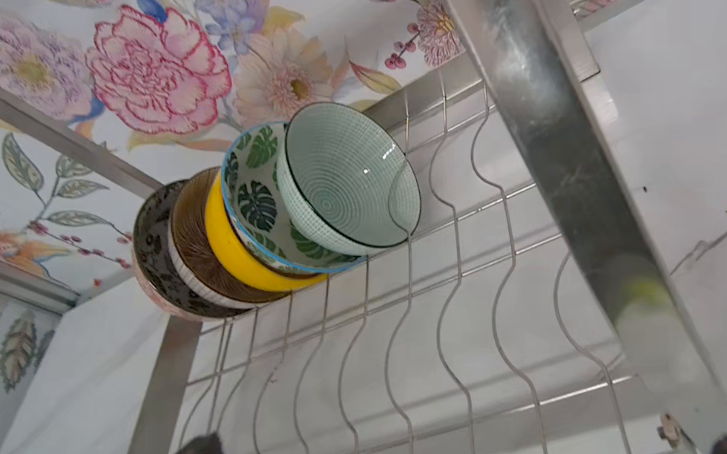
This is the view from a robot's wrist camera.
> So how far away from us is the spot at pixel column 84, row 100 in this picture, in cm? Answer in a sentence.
From the viewpoint of this photo, the spot at pixel column 84, row 100 is 57.4 centimetres away.
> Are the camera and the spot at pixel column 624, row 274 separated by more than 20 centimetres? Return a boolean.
false
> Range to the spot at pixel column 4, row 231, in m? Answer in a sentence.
The spot at pixel column 4, row 231 lies at roughly 0.758 metres from the camera.
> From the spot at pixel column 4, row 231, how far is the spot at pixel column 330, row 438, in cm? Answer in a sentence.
The direct distance between the spot at pixel column 4, row 231 and the spot at pixel column 330, row 438 works out to 60.0 centimetres.
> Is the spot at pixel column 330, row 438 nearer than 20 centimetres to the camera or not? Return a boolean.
false
